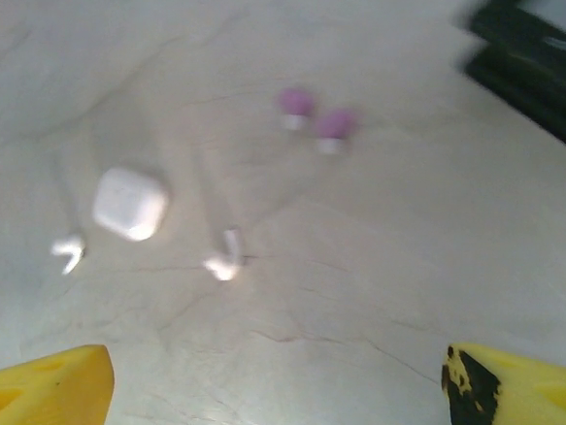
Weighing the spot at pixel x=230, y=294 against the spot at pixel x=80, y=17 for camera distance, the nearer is the spot at pixel x=230, y=294.
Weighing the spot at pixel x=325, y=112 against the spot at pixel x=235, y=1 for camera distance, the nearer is the spot at pixel x=325, y=112.
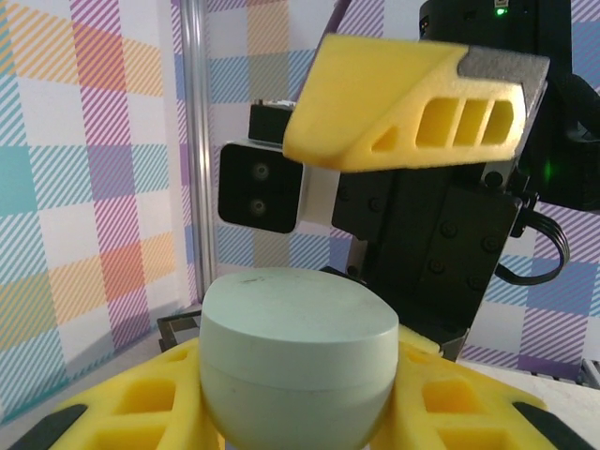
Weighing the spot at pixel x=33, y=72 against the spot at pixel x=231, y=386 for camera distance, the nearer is the spot at pixel x=231, y=386.
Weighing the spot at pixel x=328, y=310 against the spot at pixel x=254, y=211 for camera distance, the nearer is the spot at pixel x=328, y=310.
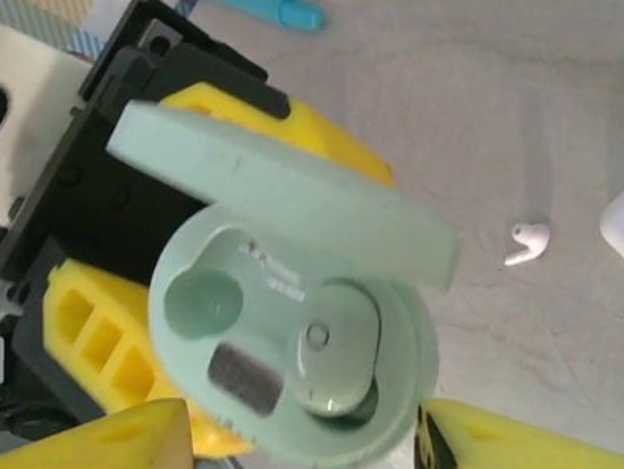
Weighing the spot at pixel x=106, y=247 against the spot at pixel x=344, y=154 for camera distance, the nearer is the spot at pixel x=344, y=154.
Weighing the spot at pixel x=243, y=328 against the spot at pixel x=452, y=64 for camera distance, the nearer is the spot at pixel x=243, y=328.
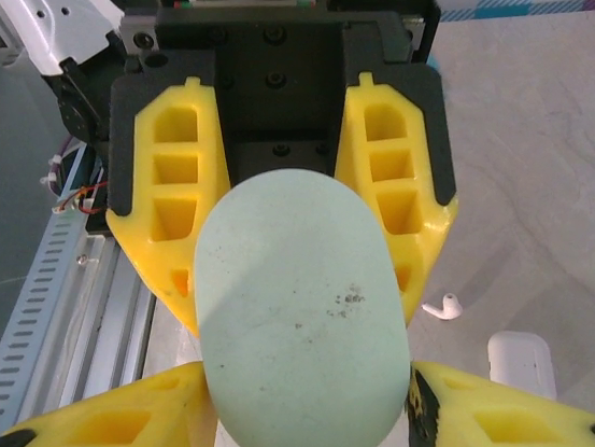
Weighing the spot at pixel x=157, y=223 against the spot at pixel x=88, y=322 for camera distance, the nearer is the spot at pixel x=157, y=223.
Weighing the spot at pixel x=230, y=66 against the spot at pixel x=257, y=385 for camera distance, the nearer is the spot at pixel x=257, y=385.
